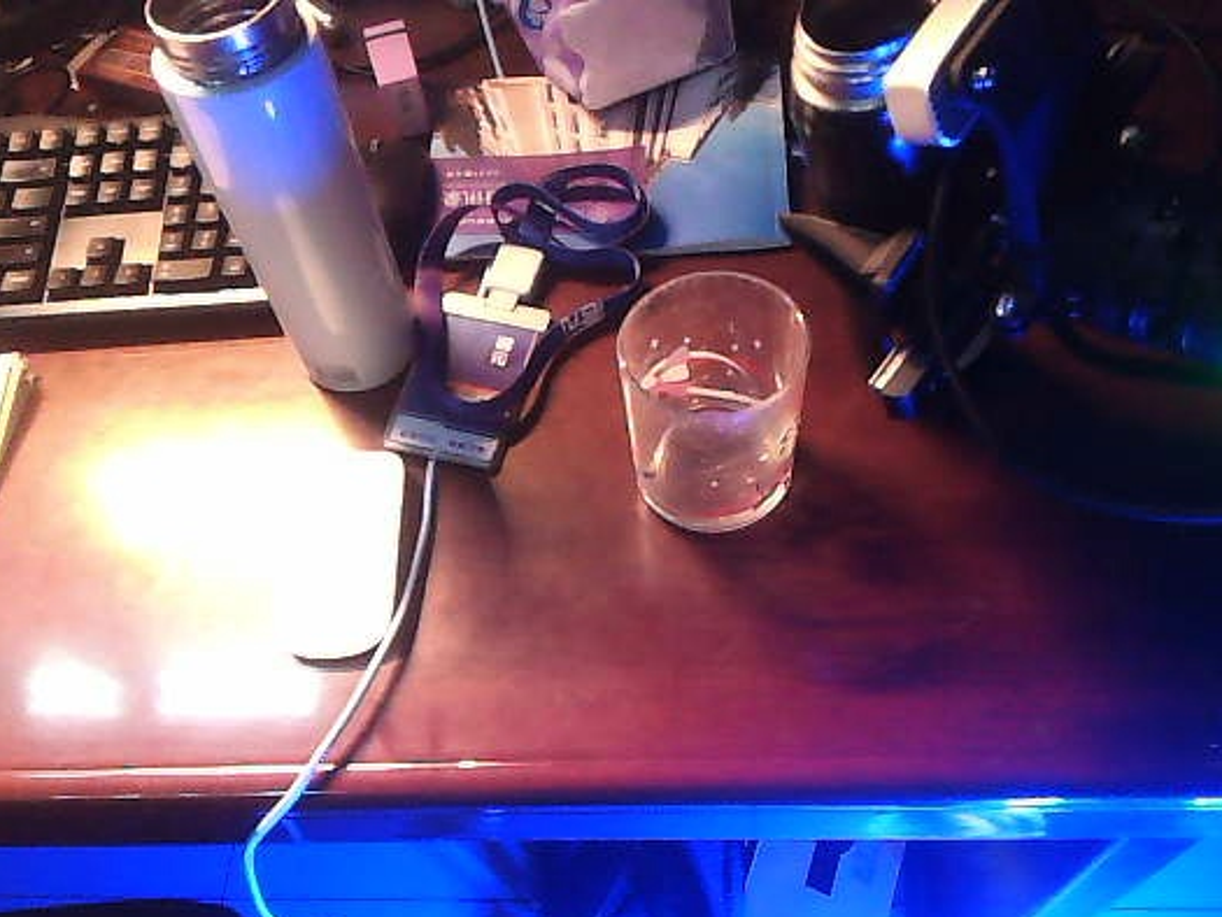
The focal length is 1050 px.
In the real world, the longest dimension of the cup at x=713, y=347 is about 116 mm.
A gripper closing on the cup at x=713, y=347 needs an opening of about 71 mm.
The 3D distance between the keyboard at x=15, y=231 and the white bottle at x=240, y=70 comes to 276 mm.
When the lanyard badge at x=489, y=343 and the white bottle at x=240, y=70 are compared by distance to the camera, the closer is the white bottle.
